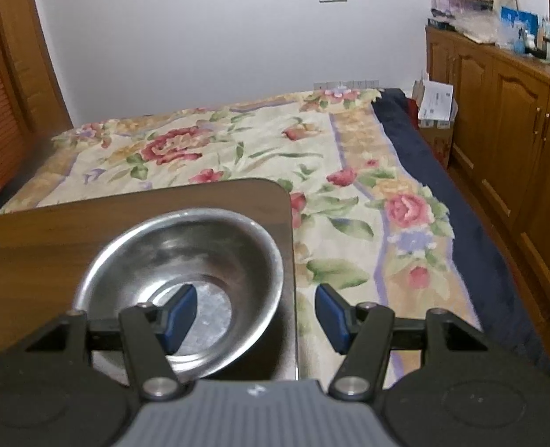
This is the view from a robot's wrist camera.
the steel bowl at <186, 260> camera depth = 0.23 m
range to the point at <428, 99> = 1.60 m
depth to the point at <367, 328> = 0.09 m
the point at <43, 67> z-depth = 1.66 m
